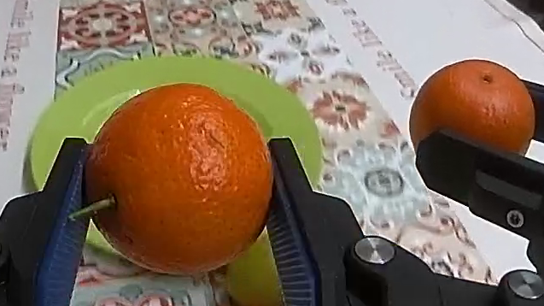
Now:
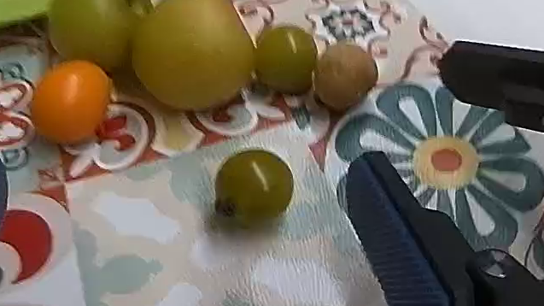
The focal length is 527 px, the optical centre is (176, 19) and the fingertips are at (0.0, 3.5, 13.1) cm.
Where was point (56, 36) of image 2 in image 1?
[229, 281]
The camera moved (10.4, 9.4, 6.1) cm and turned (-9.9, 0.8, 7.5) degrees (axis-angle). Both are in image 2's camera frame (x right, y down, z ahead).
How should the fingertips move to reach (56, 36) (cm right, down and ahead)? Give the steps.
Match in image 1: (229, 281)
Lens distortion: too large to triangulate
Estimated depth ≈ 23.3 cm
Right of the camera = (x - centre x) * depth / focal length = (56 - 176) * 23.3 / 527 = -5.3 cm
Down from the camera = (y - centre y) * depth / focal length = (36 - 19) * 23.3 / 527 = 0.8 cm
From the fingertips = (right, down, depth) - fingertips = (-5.3, 0.8, 23.3) - (0.0, 3.5, 13.1) = (-5.3, -2.7, 10.2) cm
Between the fingers? no
